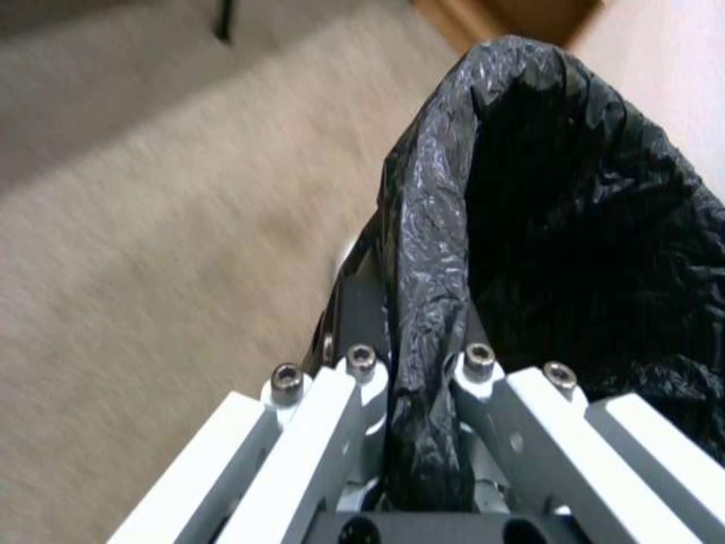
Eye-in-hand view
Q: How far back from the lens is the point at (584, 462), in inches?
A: 2.5 in
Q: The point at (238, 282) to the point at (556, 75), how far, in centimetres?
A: 39.0 cm
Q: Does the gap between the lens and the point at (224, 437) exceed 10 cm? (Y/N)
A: N
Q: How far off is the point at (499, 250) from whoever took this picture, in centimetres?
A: 22.3 cm
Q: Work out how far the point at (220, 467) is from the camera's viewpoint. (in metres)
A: 0.067 m
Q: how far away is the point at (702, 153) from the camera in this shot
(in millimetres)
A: 1149 mm
